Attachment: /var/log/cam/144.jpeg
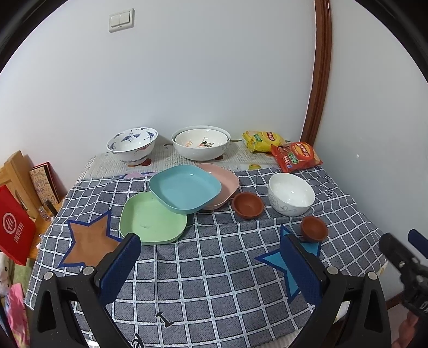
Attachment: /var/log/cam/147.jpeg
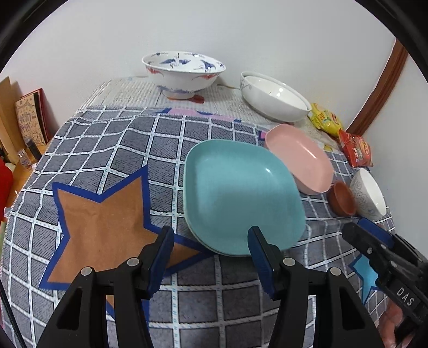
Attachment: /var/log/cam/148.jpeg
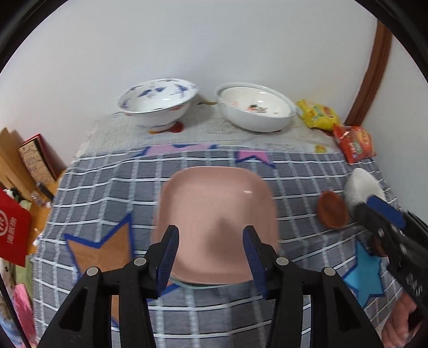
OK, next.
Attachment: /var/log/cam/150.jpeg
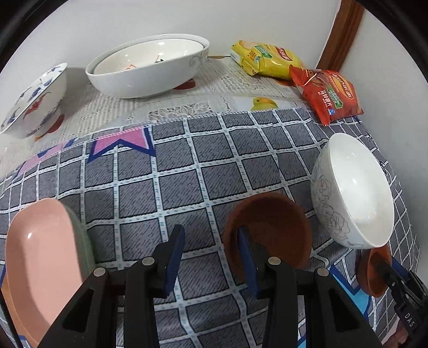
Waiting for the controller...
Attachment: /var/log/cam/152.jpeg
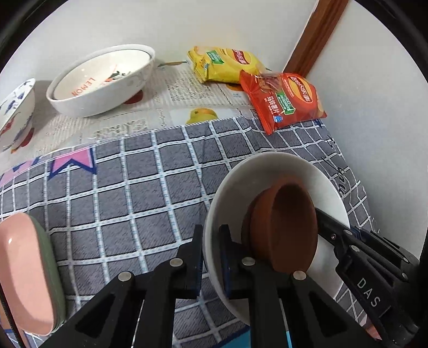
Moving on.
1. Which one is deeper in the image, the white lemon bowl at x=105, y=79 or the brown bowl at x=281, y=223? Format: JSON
{"answer": "white lemon bowl"}
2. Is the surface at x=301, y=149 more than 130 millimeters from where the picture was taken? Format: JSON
{"answer": true}
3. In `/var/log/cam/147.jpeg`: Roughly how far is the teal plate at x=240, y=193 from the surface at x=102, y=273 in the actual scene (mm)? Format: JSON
{"answer_mm": 165}
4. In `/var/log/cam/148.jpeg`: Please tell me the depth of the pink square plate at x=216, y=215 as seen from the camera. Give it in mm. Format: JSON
{"answer_mm": 210}
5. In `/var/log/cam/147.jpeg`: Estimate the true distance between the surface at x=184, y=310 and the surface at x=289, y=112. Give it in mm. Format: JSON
{"answer_mm": 379}
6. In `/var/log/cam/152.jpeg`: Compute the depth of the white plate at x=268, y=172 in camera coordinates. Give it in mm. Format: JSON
{"answer_mm": 119}
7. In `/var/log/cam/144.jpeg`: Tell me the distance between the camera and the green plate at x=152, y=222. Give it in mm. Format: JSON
{"answer_mm": 331}
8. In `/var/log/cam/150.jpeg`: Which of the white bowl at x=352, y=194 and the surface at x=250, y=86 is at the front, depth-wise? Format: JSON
{"answer": "white bowl at x=352, y=194"}
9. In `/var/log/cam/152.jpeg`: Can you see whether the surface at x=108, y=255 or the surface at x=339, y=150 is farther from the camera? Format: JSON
{"answer": "surface at x=339, y=150"}
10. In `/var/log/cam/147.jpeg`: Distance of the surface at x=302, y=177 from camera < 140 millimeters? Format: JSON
{"answer": false}
